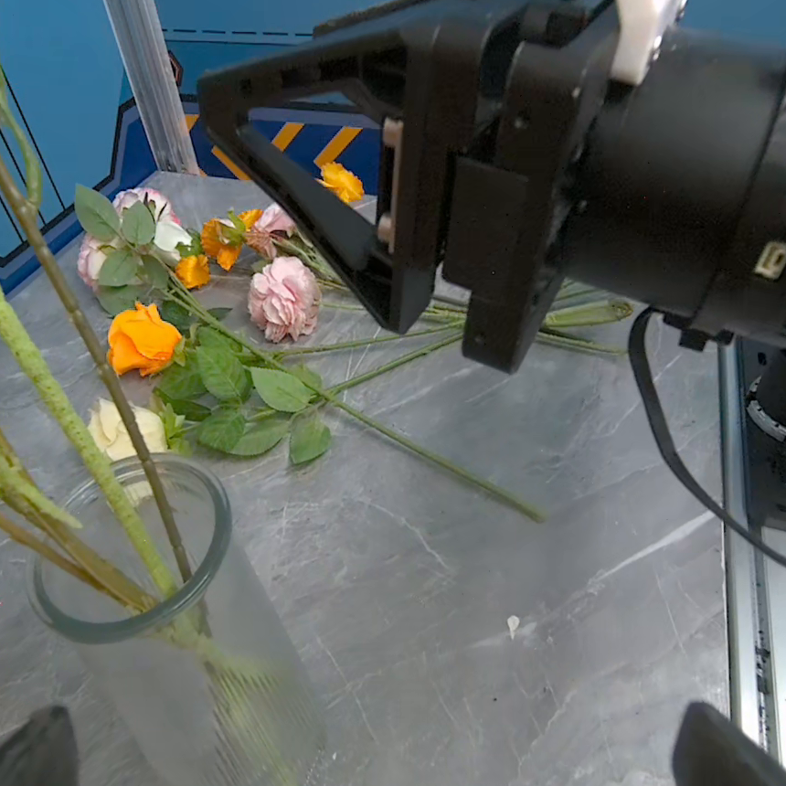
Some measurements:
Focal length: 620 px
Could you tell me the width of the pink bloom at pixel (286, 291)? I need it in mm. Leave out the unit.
66
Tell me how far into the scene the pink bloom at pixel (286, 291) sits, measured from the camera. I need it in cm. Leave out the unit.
56.4
